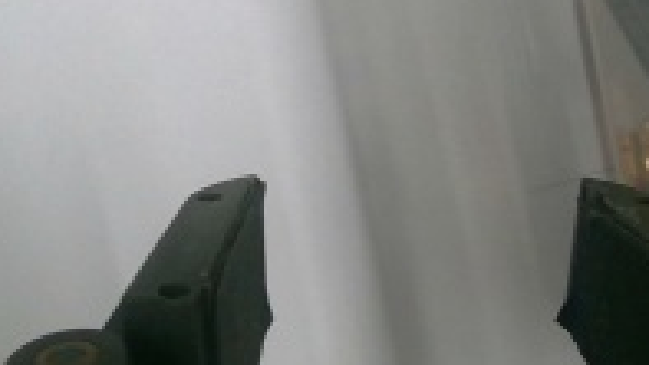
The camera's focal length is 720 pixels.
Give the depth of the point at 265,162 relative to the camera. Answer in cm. It's about 18.6 centimetres away.
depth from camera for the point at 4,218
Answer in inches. It's 7.1 inches away.
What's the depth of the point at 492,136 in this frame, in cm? About 19.1 centimetres from the camera.
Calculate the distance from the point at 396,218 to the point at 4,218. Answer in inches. About 3.9 inches.
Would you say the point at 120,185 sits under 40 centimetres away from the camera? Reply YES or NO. YES
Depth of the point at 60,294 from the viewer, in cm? 18.3 centimetres, roughly.
